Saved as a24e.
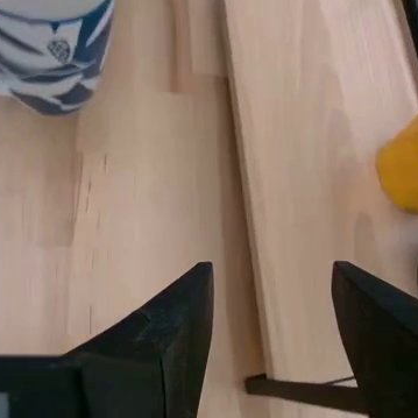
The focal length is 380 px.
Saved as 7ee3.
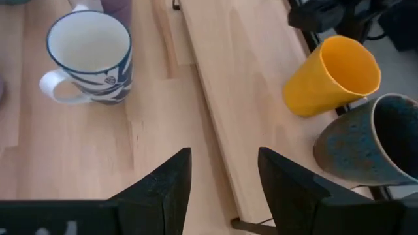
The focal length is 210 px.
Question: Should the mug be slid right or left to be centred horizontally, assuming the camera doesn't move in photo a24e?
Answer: right

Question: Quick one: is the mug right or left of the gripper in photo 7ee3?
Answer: right

